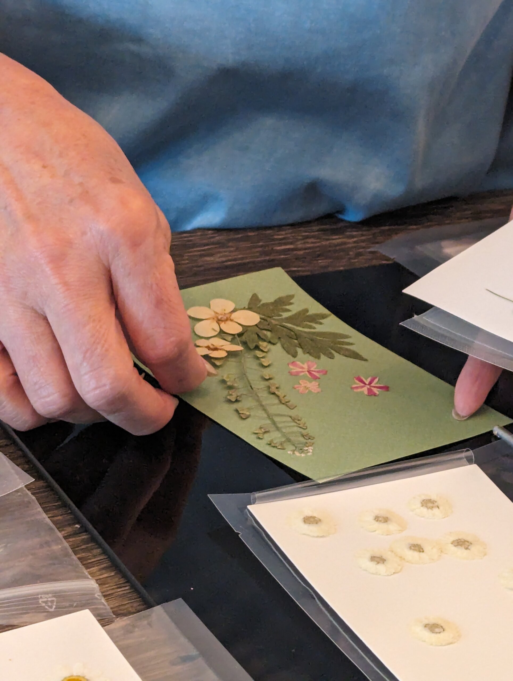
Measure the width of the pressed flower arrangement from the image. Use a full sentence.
Edge to edge, the pressed flower arrangement spans 3 inches.
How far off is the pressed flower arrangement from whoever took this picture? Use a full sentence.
From where the picture was taken, the pressed flower arrangement is about 16 inches away.
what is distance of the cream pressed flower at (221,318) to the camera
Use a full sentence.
The z-distance from the camera to the cream pressed flower at (221,318) is 17 inches.
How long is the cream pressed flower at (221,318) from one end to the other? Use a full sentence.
Taking its longest dimension, the cream pressed flower at (221,318) measures about 1 inch.
